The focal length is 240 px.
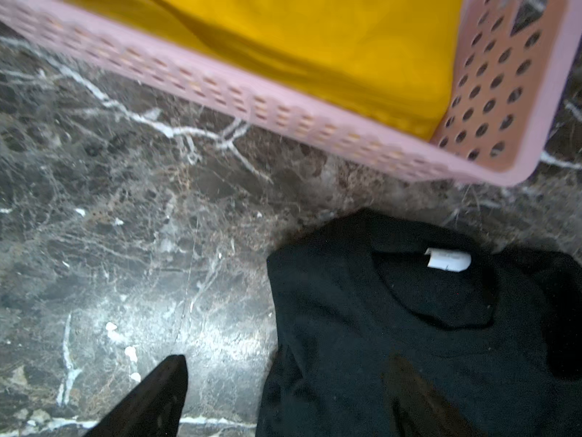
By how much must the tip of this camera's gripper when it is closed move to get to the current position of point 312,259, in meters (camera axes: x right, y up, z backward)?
(0.019, 0.024, -0.092)

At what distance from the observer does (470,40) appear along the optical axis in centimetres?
18.8

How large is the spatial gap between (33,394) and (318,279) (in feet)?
0.792

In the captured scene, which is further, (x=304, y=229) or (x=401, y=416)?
(x=304, y=229)

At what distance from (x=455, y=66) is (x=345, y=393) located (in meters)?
0.254

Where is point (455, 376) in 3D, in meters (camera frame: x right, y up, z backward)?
(0.135, -0.121, -0.205)

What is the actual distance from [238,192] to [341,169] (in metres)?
0.086

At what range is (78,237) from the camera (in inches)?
7.19

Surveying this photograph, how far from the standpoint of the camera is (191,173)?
192mm

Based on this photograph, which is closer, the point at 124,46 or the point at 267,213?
the point at 124,46

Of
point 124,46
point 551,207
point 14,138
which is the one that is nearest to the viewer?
point 124,46

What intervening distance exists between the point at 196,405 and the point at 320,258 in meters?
0.155

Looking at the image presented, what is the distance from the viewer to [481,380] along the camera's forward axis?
0.680 feet

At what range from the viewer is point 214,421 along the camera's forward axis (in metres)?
0.199

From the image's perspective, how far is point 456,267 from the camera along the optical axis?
19.7cm

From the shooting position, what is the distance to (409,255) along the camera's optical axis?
0.645 feet

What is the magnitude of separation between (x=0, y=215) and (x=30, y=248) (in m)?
0.032

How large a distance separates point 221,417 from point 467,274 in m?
0.229

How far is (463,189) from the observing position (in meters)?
0.219

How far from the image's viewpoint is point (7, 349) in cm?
17.8

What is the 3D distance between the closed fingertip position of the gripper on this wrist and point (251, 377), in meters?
0.133

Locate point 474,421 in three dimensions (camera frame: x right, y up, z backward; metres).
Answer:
(0.156, -0.161, -0.211)

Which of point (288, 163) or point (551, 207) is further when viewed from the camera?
point (551, 207)

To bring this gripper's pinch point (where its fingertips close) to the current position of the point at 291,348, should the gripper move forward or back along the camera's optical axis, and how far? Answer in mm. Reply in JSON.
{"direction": "forward", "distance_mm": 94}

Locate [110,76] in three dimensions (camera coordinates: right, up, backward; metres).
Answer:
(-0.139, 0.101, -0.183)

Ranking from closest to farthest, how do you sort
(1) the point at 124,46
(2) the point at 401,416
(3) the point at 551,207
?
(2) the point at 401,416, (1) the point at 124,46, (3) the point at 551,207

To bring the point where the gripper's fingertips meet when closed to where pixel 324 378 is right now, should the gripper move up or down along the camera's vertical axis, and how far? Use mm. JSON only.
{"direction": "down", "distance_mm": 67}
